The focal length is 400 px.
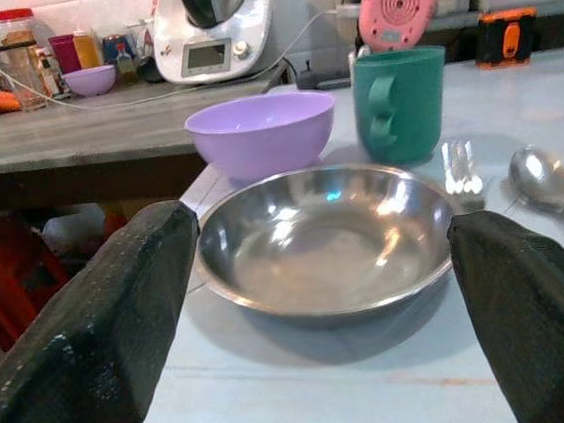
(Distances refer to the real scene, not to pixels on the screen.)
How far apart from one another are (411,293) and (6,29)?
136.8 centimetres

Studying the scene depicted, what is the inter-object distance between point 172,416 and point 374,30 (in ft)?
2.34

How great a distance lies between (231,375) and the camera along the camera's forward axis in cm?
18.5

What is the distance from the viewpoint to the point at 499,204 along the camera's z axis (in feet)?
0.89

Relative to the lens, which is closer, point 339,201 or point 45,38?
point 339,201

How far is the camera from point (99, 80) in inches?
40.68

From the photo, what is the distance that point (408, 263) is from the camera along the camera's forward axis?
227mm

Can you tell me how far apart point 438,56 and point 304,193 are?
0.499 ft

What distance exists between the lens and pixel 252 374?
18.4 cm

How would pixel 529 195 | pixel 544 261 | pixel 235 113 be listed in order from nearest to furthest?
pixel 544 261 → pixel 529 195 → pixel 235 113

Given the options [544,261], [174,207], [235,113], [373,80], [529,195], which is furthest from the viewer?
[235,113]

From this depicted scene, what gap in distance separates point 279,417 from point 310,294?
0.244 ft

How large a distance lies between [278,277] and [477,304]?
0.16 meters

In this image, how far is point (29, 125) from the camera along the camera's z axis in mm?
824

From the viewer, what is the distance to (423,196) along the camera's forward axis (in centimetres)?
25.6

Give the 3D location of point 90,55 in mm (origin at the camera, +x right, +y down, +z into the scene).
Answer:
(-547, -446, 1123)

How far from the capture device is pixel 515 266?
0.07 m

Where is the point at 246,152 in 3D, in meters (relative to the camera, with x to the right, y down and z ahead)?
(-0.029, -0.049, 0.321)

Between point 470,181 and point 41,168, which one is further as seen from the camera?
point 41,168

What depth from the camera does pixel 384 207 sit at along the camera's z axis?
276mm

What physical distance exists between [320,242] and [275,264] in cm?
3.5

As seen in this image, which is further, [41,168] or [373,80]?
[41,168]

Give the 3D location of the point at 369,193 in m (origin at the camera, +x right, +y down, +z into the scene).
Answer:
(0.064, -0.013, 0.287)
